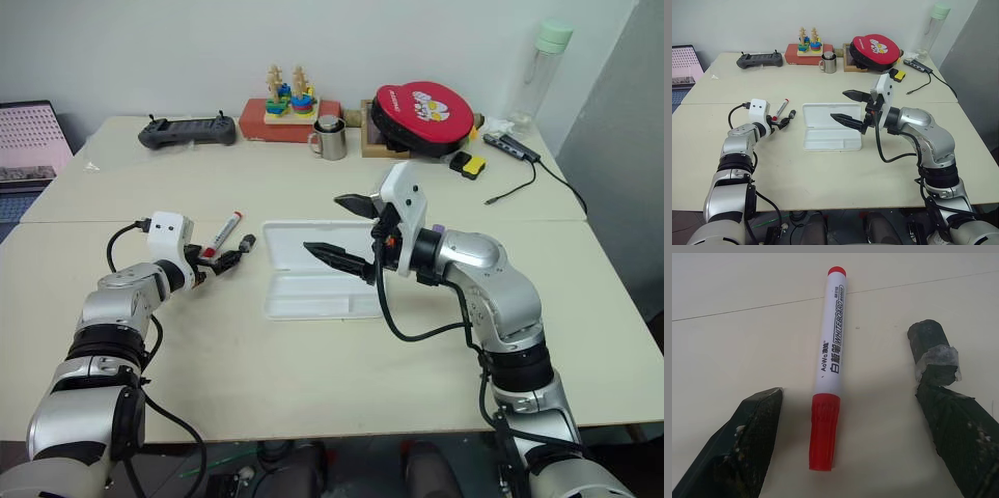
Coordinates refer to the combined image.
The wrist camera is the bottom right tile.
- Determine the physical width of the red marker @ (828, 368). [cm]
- 1.2 cm.
